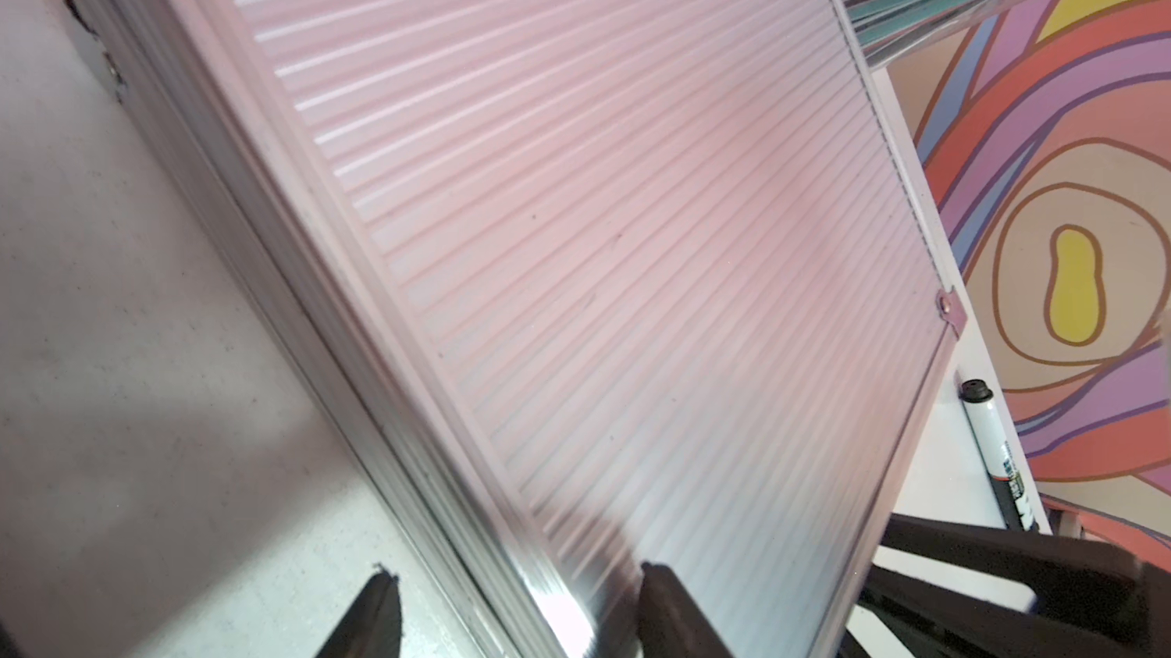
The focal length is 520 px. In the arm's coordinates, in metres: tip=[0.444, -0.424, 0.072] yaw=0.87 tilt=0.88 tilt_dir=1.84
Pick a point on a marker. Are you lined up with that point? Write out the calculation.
Marker: pixel (995, 453)
Where the gripper would land if lowered vertically: (511, 602)
Error right in the picture ≈ 0.411 m
Error up in the picture ≈ 0.016 m
Picture right, in the arm's axes = (cos(yaw), sin(yaw)) = (cos(0.87), sin(0.87)) = (0.645, 0.764)
Picture up, in the arm's axes = (-sin(yaw), cos(yaw)) = (-0.764, 0.645)
Move = error right · picture right + error up · picture up = 0.411 · (0.645, 0.764) + 0.016 · (-0.764, 0.645) = (0.253, 0.324) m
Goal = tip + move = (0.444, -0.424) + (0.253, 0.324) = (0.697, -0.100) m
Length of the move = √(0.253² + 0.324²) = 0.411 m
Lined up (within 0.02 m)? 0.411 ≥ 0.02, so no
